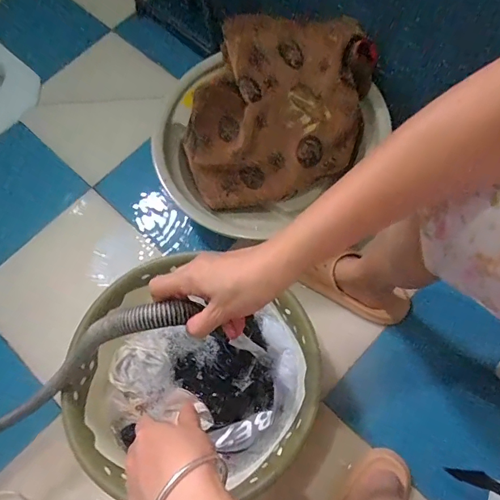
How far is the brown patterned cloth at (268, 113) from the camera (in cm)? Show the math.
Edges: (265, 15), (265, 209)
True size ≈ 37.8 cm
Size in the image = 209 - 15 = 194 px
Focal length ≈ 400 px
Depth = focal length × true size / size in the image = 400 × 37.8 / 194 = 77.9 cm
